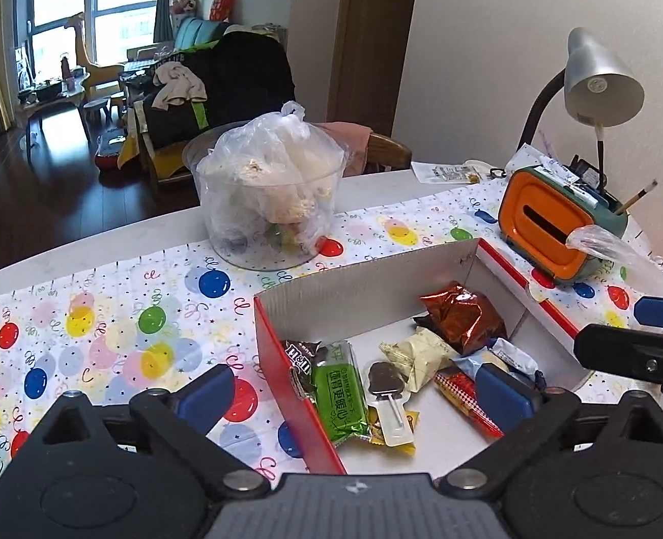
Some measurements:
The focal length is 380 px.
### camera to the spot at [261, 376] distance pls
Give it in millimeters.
The camera is 396 millimeters from the spot at [261, 376].

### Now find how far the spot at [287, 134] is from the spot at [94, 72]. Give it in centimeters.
Best guess: 426 centimeters.

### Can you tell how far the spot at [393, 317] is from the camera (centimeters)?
The spot at [393, 317] sits about 46 centimeters away.

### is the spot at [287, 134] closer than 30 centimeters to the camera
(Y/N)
N

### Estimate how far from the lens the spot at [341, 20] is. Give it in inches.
Its depth is about 74 inches.

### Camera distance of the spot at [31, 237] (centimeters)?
169 centimeters.

